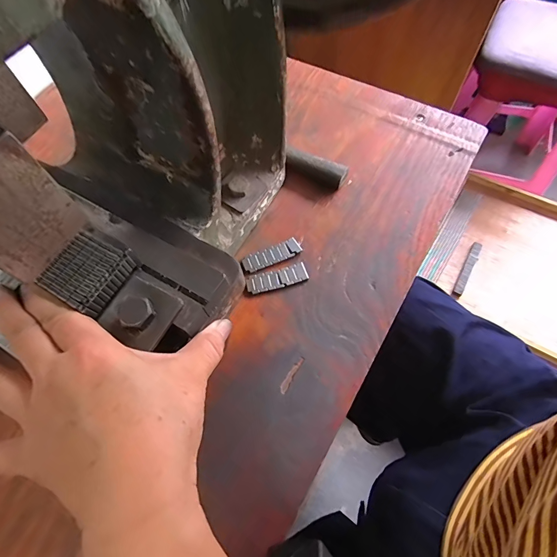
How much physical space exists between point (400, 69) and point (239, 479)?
96.3 centimetres

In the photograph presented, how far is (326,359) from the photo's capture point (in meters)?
0.290

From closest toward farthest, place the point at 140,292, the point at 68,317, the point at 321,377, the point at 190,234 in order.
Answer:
1. the point at 68,317
2. the point at 140,292
3. the point at 190,234
4. the point at 321,377

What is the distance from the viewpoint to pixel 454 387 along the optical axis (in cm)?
42.8

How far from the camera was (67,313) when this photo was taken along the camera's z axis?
7.49 inches

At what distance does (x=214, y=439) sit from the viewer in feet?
0.878

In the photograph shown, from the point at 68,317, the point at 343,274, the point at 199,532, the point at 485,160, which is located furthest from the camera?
the point at 485,160

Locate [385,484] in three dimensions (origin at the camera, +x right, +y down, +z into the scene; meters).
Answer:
(0.129, 0.248, 0.434)

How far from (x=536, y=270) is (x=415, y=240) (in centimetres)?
72.6

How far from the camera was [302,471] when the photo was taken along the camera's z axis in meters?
0.256

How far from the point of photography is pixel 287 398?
28.1 cm

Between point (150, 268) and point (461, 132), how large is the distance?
0.356 meters

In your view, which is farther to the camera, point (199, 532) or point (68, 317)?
point (68, 317)

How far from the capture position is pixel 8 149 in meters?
0.133

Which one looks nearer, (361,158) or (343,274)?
(343,274)

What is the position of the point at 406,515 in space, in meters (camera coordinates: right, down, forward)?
(0.136, 0.251, 0.380)

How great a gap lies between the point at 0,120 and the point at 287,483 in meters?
0.260

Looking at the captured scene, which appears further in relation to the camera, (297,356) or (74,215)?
(297,356)

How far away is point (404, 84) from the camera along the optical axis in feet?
3.058

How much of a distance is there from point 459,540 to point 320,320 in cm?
24.8

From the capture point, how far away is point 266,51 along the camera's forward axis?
0.899ft

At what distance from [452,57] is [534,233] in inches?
18.51

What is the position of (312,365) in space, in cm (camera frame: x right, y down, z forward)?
(2.7, 7.0, 28.9)
